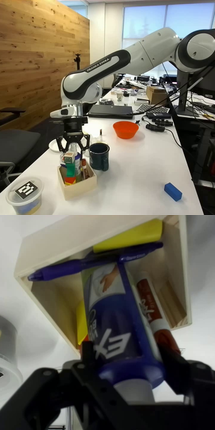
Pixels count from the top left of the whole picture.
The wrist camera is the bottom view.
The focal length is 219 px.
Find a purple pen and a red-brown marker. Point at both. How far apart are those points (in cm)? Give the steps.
Purple pen: at (77, 266), depth: about 18.9 cm
Red-brown marker: at (151, 307), depth: about 20.3 cm
Gap in the image plane: about 7.7 cm
Depth gap = 20.3 - 18.9 = 1.4 cm
Total distance = sqrt(gap in the image plane^2 + depth gap^2) = sqrt(7.7^2 + 1.4^2) = 7.8 cm
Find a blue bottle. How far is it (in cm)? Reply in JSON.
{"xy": [113, 328], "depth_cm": 15.4}
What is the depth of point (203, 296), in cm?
28.5
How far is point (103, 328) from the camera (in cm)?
15.9
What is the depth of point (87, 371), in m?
0.119
